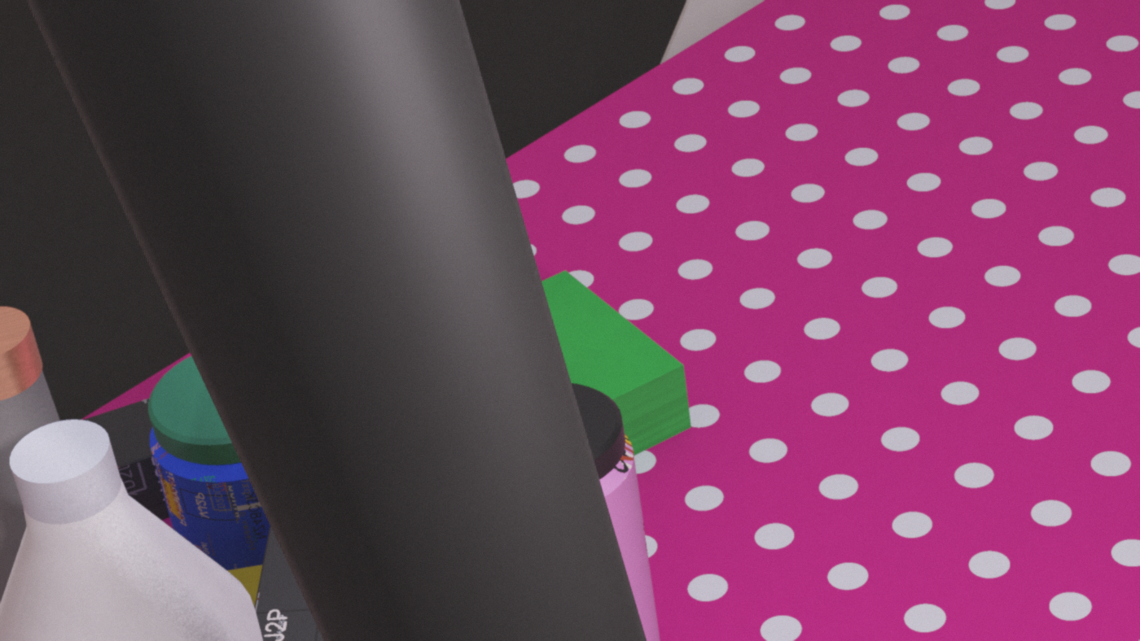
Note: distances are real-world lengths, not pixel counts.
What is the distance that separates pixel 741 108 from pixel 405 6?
1056 millimetres

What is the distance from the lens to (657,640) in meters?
1.114

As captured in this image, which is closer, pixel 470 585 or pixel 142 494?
pixel 470 585

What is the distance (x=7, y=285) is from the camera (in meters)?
3.075

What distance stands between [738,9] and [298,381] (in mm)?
1998

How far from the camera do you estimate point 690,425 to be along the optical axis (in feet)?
4.117

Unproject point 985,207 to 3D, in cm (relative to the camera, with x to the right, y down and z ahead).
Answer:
(21.8, -5.9, 137.6)

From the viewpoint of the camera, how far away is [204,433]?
1.132m

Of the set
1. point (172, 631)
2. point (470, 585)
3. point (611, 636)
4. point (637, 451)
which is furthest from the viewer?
point (637, 451)

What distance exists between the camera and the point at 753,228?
138.8 centimetres

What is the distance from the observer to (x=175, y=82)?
16.91 inches

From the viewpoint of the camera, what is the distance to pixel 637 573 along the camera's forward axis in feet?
3.542

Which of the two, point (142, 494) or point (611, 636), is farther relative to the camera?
point (142, 494)

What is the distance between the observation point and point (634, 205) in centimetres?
142.0

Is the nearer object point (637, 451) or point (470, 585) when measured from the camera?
point (470, 585)

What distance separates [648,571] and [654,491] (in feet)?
0.426

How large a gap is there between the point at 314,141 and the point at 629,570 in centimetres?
64.7

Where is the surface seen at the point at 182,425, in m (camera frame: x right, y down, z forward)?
(-0.168, 0.046, 1.139)

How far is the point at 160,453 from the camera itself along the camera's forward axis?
1154 mm

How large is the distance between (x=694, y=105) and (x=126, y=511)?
75.6cm

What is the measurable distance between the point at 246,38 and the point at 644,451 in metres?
0.835

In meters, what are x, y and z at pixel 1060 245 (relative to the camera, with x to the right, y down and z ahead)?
(0.251, -0.038, 1.341)

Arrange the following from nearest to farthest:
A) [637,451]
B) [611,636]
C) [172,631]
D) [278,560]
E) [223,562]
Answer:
[611,636], [172,631], [278,560], [223,562], [637,451]
